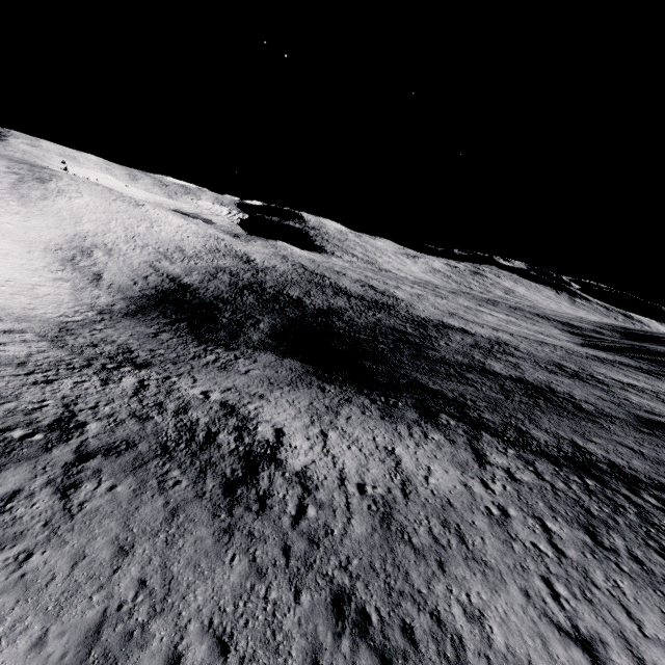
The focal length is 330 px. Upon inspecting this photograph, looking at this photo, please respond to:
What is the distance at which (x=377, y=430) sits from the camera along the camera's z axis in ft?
73.0

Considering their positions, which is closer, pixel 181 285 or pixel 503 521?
pixel 503 521

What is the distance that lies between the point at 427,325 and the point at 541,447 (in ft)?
148

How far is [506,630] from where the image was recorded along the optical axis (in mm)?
9492

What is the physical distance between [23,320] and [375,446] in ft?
137

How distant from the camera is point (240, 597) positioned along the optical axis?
898 centimetres

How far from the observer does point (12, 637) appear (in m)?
7.13

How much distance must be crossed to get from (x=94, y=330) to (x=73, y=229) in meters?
45.6

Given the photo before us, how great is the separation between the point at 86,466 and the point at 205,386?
13422 millimetres

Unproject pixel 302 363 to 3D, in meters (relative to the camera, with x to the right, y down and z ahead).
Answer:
(-3.50, 3.62, 39.25)

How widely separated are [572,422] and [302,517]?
27.2m

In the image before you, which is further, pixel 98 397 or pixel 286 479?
pixel 98 397

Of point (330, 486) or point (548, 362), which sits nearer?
point (330, 486)

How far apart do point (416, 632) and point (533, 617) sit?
404 centimetres

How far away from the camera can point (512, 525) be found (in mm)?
14336

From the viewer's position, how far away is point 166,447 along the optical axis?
16.0m

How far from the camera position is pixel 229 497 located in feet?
42.8

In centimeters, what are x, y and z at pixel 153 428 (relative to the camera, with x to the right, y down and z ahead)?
(-952, 510, 1766)

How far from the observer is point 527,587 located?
36.6 feet

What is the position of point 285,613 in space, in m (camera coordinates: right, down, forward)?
(-1.25, 7.42, 8.78)

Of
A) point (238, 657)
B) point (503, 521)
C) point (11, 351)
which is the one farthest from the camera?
point (11, 351)

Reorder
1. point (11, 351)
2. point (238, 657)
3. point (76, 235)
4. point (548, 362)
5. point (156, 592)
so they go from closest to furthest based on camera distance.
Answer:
1. point (238, 657)
2. point (156, 592)
3. point (11, 351)
4. point (548, 362)
5. point (76, 235)

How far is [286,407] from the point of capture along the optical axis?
24.2 m
